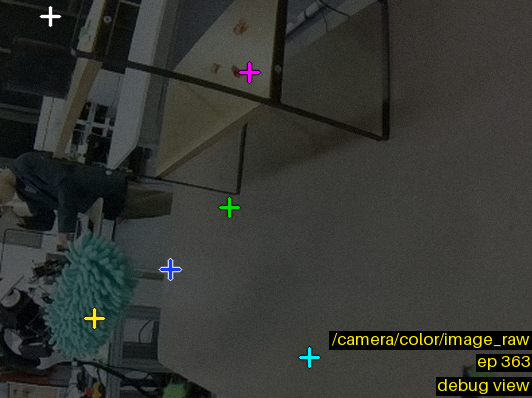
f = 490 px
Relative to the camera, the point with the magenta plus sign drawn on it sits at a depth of 21.4 inches.
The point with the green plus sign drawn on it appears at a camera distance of 36.8 inches.
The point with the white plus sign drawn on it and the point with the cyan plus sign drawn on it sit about 204.7 inches from each other.
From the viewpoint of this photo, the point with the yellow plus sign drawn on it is 25.2 inches away.
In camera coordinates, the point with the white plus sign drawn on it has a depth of 183.7 inches.
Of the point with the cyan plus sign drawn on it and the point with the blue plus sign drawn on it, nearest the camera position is the point with the cyan plus sign drawn on it.
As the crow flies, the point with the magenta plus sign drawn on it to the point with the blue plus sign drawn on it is 29.7 inches.
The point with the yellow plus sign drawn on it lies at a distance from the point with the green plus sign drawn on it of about 14.6 inches.
